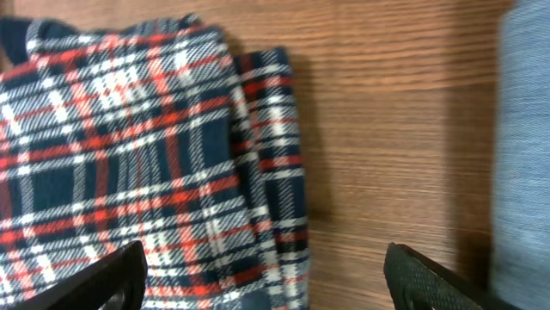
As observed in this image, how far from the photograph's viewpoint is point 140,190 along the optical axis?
0.121 meters

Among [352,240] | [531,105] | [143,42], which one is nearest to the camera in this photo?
[531,105]

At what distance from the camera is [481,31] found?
0.405 feet

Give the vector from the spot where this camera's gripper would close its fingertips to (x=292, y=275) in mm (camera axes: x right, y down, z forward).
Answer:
(9, 19, 28)

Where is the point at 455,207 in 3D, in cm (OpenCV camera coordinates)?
(8.4, 2.4, 12.7)

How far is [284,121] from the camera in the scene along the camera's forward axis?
0.131m

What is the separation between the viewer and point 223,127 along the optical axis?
117 millimetres

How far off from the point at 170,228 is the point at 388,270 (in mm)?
85

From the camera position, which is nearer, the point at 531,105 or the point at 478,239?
the point at 531,105

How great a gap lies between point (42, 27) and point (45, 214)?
0.289 ft

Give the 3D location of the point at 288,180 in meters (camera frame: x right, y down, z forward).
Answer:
(0.007, 0.012, 0.128)

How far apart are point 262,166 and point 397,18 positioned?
0.096 meters

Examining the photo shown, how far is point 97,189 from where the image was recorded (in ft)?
0.412

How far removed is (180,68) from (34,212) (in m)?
0.096

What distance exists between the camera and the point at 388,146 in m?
0.135

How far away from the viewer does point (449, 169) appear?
0.418 feet

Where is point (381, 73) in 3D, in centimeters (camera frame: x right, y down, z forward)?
(5.3, -3.9, 13.5)

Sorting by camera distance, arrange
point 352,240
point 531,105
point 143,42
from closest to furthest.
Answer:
point 531,105 → point 143,42 → point 352,240

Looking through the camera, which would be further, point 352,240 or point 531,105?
point 352,240

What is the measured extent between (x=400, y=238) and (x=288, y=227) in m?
0.056

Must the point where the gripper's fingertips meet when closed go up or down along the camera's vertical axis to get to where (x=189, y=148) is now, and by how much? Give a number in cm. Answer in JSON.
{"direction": "up", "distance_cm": 3.7}

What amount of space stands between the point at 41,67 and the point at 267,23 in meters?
0.108

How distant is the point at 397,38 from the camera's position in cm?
13.3

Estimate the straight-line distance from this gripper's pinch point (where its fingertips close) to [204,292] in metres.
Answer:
0.040

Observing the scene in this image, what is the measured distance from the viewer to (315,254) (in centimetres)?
14.5

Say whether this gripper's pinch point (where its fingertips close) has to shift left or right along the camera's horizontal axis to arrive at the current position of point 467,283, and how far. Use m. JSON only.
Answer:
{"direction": "right", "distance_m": 0.046}
